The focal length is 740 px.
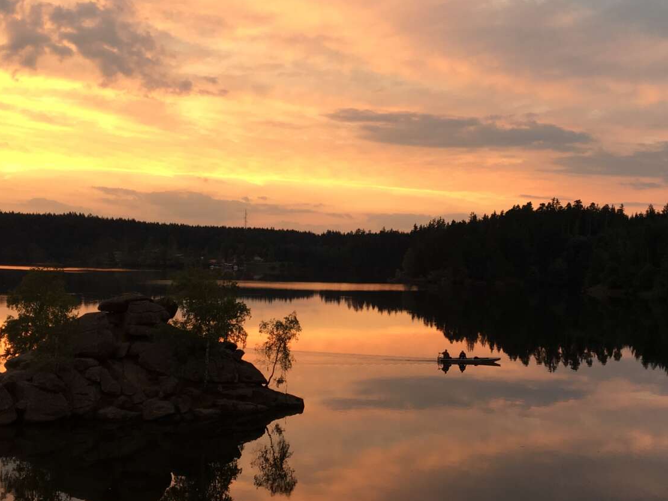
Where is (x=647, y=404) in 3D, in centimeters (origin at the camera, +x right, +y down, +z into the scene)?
(2531, 1245, 5907)

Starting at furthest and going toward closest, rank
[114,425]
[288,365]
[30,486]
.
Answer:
[288,365] > [114,425] > [30,486]

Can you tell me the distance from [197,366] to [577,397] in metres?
31.4

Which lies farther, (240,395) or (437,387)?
(437,387)

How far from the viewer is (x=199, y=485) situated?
39257mm

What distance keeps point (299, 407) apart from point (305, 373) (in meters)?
13.8

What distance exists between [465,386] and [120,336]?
97.6 feet

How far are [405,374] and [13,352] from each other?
3416 centimetres

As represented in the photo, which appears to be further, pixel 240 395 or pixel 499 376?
pixel 499 376

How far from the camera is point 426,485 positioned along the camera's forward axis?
38.5m

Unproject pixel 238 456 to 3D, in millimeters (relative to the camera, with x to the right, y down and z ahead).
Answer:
(-5548, 12087, 43859)

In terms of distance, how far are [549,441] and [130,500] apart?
25.8m

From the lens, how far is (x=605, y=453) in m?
44.6

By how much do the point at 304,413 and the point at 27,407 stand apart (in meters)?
18.4

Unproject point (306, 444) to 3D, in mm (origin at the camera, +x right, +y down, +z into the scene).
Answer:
(-1710, 11997, 46184)

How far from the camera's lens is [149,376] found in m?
54.1

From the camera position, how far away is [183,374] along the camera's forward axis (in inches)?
2145

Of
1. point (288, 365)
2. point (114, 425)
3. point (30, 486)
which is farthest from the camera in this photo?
point (288, 365)

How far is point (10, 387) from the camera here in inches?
1974

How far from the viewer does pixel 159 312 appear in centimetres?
5727

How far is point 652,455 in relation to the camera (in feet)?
145

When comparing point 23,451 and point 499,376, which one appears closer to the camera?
point 23,451

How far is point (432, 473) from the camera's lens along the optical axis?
40386 mm
